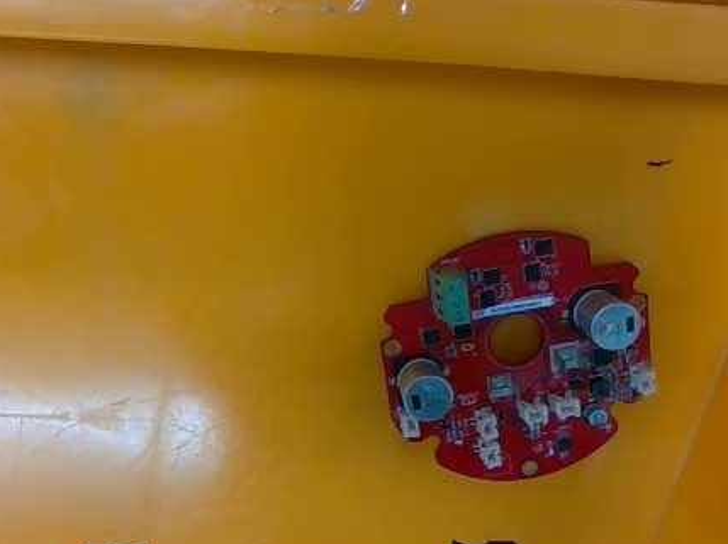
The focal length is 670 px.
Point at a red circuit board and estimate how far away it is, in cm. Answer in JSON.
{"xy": [498, 277], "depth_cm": 22.1}
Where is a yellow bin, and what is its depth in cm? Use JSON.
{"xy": [184, 88], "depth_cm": 19.7}
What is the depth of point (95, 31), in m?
0.128
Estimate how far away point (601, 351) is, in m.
0.226
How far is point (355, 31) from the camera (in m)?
0.130
